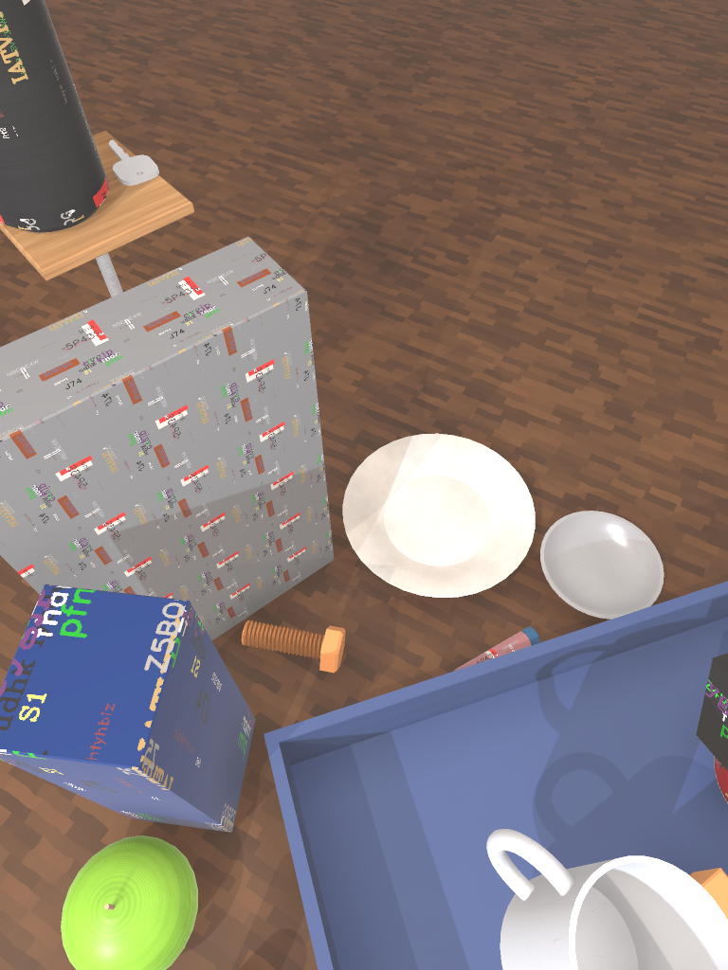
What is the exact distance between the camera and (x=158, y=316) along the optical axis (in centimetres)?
31.8

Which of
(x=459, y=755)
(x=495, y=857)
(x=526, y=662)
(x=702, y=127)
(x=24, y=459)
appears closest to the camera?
(x=24, y=459)

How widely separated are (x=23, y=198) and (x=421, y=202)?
1.939 feet

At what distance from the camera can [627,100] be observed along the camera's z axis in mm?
988

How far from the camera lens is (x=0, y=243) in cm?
81.3

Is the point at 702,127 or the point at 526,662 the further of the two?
the point at 702,127

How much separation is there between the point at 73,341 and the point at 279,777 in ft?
0.90

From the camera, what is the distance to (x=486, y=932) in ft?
1.37

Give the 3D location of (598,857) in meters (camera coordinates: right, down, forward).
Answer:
(0.156, 0.248, 0.441)

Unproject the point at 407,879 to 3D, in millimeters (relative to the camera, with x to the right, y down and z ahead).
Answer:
(28, 259, 435)

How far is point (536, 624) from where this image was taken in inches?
21.06

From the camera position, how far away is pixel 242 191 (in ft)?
2.85

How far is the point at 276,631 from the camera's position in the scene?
51.0cm

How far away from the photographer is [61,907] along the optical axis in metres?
0.43

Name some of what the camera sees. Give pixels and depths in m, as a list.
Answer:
- bolt [298,642]: 0.505 m
- plate [439,515]: 0.588 m

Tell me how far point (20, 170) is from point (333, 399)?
1.184 feet

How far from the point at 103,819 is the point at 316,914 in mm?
180

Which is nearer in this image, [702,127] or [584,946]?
[584,946]
